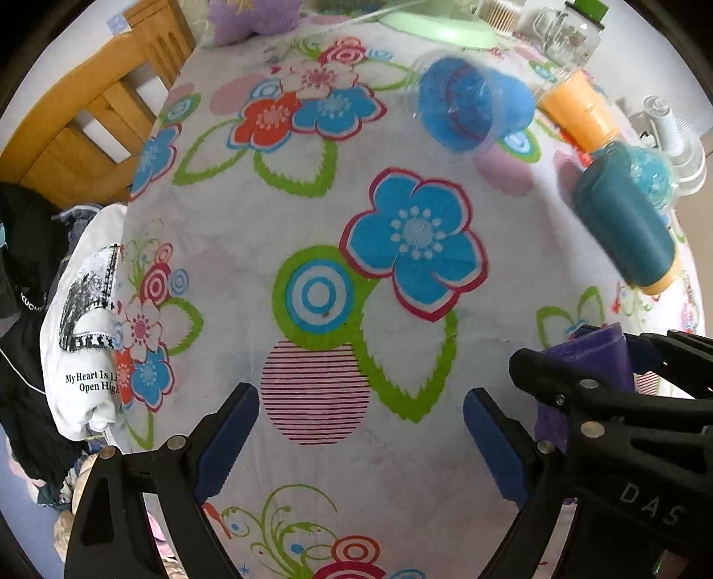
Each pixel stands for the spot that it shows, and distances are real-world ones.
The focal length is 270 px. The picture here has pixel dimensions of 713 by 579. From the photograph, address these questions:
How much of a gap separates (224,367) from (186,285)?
5.7 centimetres

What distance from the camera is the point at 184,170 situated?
0.159 meters

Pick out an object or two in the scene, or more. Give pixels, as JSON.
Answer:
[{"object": "glass jar", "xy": [566, 31]}, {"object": "purple cup", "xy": [592, 356]}, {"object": "wooden chair", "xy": [89, 129]}]

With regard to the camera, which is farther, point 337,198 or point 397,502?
point 337,198

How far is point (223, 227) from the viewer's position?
0.495ft

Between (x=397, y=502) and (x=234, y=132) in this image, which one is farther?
(x=234, y=132)

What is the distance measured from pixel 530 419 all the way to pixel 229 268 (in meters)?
0.203

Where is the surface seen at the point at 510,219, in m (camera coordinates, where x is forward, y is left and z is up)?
(0.154, -0.100, 0.060)

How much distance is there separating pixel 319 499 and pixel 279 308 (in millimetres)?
110

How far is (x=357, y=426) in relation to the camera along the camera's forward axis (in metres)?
0.134

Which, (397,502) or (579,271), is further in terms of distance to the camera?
(579,271)

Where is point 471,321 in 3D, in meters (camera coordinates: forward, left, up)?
(0.144, -0.063, -0.006)

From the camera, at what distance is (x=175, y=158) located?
0.162 meters

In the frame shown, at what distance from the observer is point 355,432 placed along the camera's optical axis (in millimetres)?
134

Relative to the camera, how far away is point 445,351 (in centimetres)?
14.1

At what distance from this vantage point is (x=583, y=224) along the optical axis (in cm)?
15.6

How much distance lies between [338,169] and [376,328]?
10.2cm

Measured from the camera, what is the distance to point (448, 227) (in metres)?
0.152
